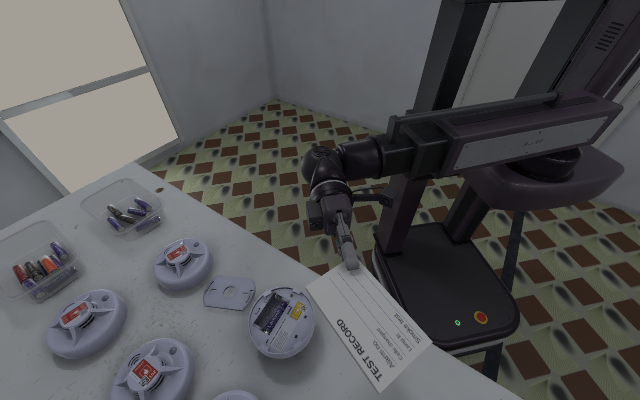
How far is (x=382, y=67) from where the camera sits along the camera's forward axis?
82.81 inches

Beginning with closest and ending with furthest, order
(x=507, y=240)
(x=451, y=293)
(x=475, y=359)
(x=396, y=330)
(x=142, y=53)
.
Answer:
(x=396, y=330) → (x=451, y=293) → (x=475, y=359) → (x=507, y=240) → (x=142, y=53)

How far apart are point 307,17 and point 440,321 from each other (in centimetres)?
238.5

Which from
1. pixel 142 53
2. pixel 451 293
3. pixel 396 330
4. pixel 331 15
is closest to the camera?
pixel 396 330

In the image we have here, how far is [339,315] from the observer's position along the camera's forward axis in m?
0.29

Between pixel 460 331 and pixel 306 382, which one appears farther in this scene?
pixel 460 331

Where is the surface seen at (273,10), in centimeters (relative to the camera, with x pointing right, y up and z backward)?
(-41.2, 167.7, -233.9)

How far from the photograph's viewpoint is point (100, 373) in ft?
1.29

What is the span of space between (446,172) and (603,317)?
4.926 ft

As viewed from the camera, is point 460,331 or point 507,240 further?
point 507,240

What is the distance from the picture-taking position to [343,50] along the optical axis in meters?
2.20

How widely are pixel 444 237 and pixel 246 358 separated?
44.64 inches

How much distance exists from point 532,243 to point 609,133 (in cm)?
79.4

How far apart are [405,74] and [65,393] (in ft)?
7.59

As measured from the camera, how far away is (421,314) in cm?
102.4

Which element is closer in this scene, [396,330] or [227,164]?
[396,330]

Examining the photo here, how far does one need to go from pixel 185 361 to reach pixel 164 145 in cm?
211.8

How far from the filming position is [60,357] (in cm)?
40.7

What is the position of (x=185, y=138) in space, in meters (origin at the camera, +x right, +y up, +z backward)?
(-1.143, 0.523, -2.246)

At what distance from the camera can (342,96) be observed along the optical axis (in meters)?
2.47

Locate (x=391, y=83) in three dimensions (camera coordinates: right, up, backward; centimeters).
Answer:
(57.9, 94.3, -213.9)

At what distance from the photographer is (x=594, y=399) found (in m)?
1.05

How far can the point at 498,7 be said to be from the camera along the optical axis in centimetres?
152.2
